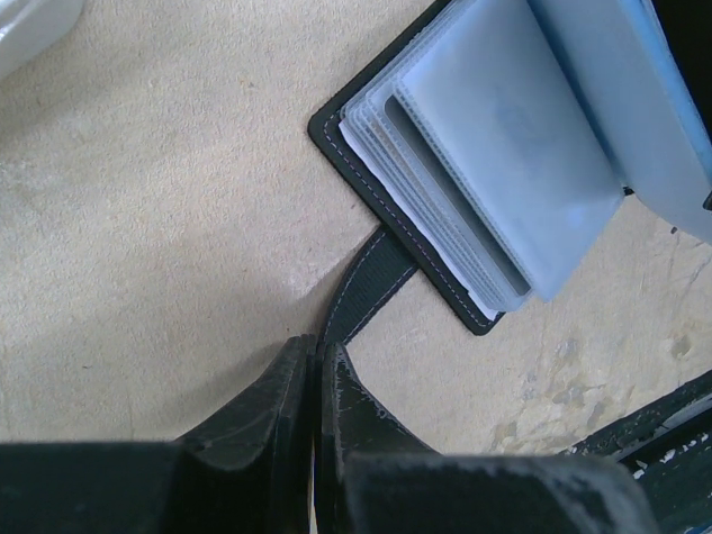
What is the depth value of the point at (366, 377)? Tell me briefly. The distance from the camera to the point at (366, 377) is 177 mm.
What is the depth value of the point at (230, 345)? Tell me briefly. The distance from the camera to the point at (230, 345) is 154 mm.
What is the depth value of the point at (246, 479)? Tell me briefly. The distance from the camera to the point at (246, 479) is 45 mm.
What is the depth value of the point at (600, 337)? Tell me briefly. The distance from the camera to the point at (600, 337) is 218 mm.
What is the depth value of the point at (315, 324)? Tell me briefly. The distance from the camera to the point at (315, 324) is 164 mm.
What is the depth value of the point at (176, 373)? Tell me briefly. The distance from the camera to the point at (176, 373) is 150 mm.
